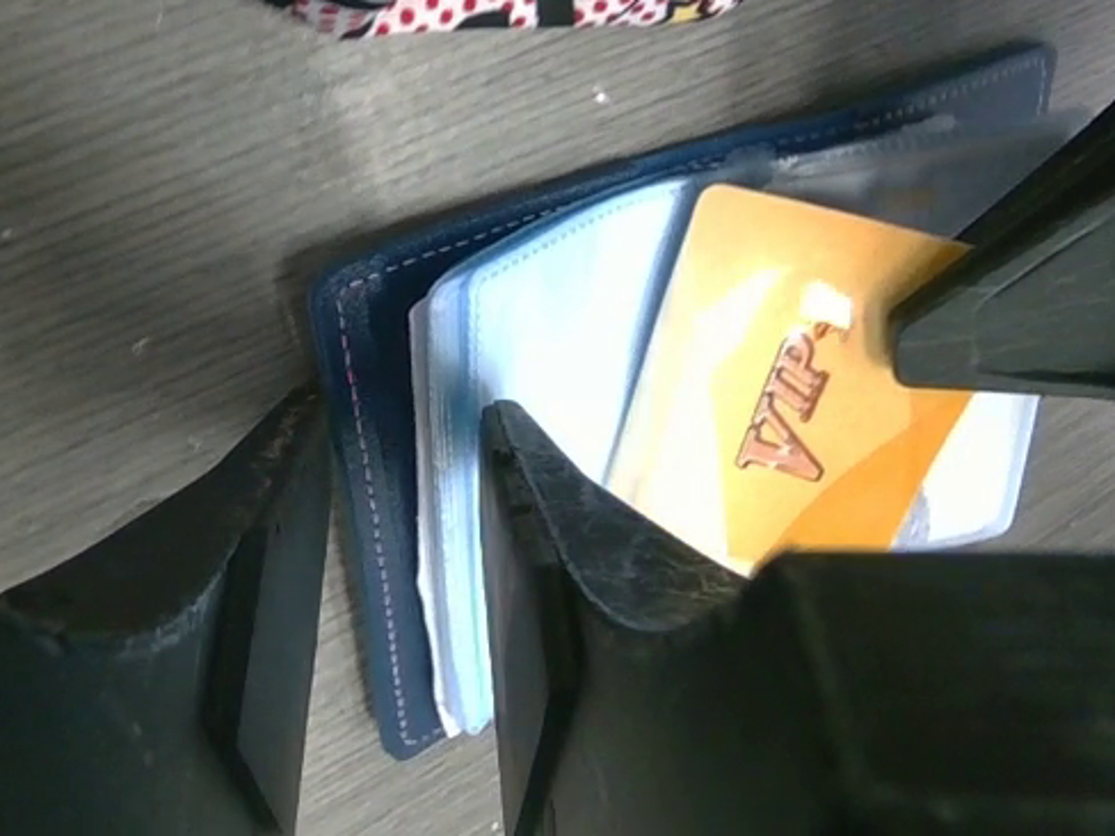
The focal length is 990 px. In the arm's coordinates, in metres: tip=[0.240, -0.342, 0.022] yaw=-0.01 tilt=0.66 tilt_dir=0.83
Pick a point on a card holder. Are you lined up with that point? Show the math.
Card holder: at (364, 293)
Spot straight below the gripper: (386, 398)
Error right in the picture ≈ -0.003 m
Error up in the picture ≈ 0.018 m
Picture right, in the arm's axes = (cos(yaw), sin(yaw)) = (cos(-0.01), sin(-0.01)) = (1.000, -0.010)
Picture up, in the arm's axes = (-sin(yaw), cos(yaw)) = (0.010, 1.000)
Move = error right × picture right + error up × picture up = -0.003 × (1.000, -0.010) + 0.018 × (0.010, 1.000) = (-0.003, 0.018) m
New position = tip + move = (0.240, -0.342) + (-0.003, 0.018) = (0.237, -0.324) m
Distance to move = √((-0.003)² + 0.018²) = 0.018 m
Lined up (within 0.02 m)? 0.018 < 0.02, so yes
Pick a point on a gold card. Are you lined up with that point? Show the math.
Gold card: at (775, 453)
Spot straight below the gripper: (386, 398)
Error right in the picture ≈ 0.069 m
Error up in the picture ≈ -0.020 m
Picture right, in the arm's axes = (cos(yaw), sin(yaw)) = (cos(-0.01), sin(-0.01)) = (1.000, -0.010)
Picture up, in the arm's axes = (-sin(yaw), cos(yaw)) = (0.010, 1.000)
Move = error right × picture right + error up × picture up = 0.069 × (1.000, -0.010) + (-0.020) × (0.010, 1.000) = (0.069, -0.021) m
New position = tip + move = (0.240, -0.342) + (0.069, -0.021) = (0.309, -0.363) m
Distance to move = √(0.069² + (-0.021)²) = 0.072 m
Lined up (within 0.02 m)? 0.072 ≥ 0.02, so no
